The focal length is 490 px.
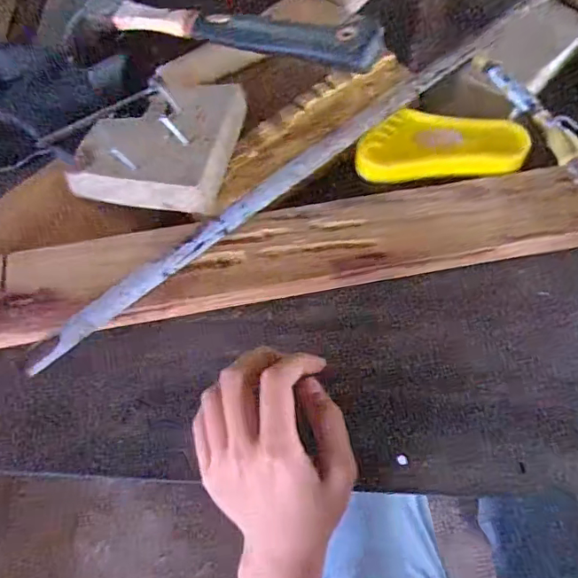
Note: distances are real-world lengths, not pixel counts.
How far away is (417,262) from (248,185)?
0.444ft

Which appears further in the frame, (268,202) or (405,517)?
(405,517)

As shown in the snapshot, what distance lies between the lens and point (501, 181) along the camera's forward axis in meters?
0.36

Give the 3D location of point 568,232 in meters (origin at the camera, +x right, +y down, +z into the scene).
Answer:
(0.200, -0.040, 0.355)

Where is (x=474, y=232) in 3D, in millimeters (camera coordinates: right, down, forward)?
(135, -41, 360)

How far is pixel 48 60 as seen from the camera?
0.42 m

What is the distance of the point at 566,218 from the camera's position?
0.36 metres

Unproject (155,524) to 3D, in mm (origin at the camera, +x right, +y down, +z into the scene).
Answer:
(-91, 161, 333)

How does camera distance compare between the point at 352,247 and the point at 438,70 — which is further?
the point at 438,70

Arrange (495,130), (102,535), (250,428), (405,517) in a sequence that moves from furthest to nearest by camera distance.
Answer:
1. (405,517)
2. (495,130)
3. (102,535)
4. (250,428)

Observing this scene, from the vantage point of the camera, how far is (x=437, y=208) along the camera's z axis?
0.36 metres

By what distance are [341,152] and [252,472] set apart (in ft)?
0.76

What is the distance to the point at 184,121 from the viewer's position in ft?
1.19

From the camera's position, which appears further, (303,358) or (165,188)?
(165,188)

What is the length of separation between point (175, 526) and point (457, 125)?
35.7cm

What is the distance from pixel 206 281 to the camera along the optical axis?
1.095 ft

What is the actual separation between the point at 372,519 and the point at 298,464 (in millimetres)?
284

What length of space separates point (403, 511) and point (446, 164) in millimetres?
352

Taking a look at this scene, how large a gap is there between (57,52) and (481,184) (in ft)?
1.22

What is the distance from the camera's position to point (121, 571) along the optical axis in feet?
1.01

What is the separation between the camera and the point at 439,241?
36.1cm

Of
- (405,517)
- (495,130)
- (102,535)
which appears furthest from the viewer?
(405,517)

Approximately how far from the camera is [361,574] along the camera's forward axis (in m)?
0.46
